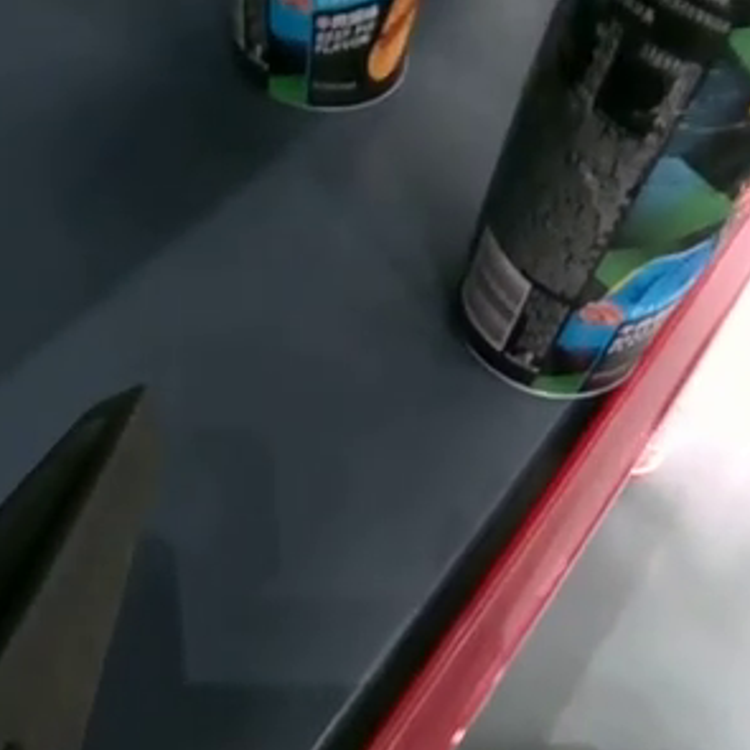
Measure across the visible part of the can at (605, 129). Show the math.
Physical size ≈ 5.9 cm
Opposite edges: (528, 77), (731, 213)
Size in the image = √((731 − 528)² + (213 − 77)²) = 244 px
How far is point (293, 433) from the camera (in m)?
0.248
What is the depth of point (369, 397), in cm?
25.8
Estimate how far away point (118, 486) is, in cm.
10.8
